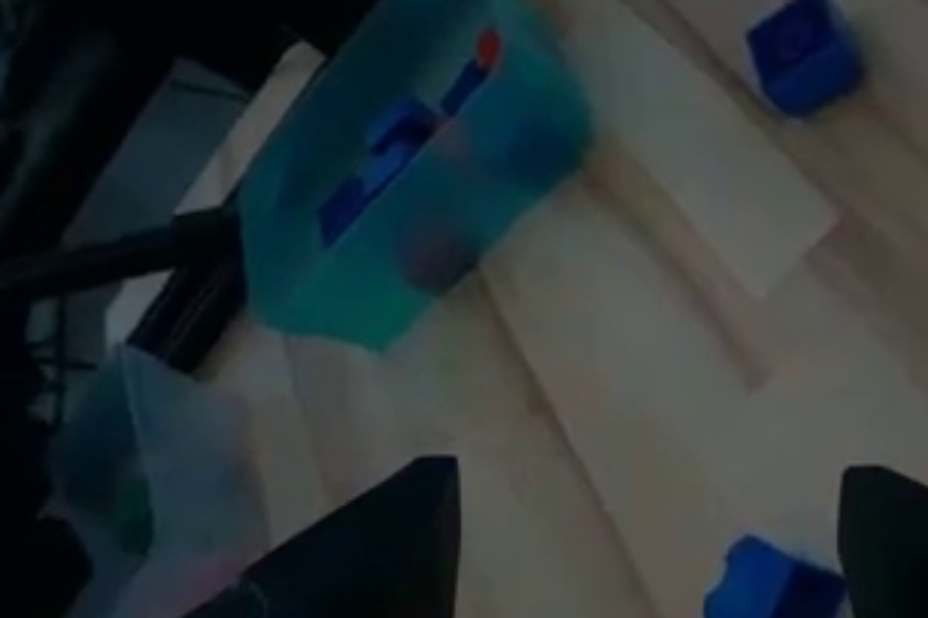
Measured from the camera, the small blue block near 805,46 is 34.7 cm away.
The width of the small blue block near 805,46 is 3.4 cm.
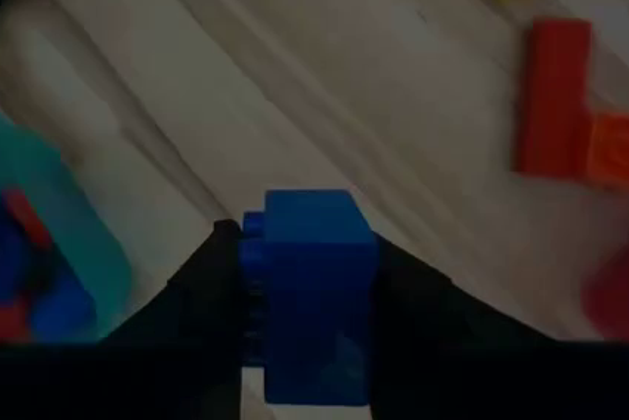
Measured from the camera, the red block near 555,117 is 22.7 cm away.
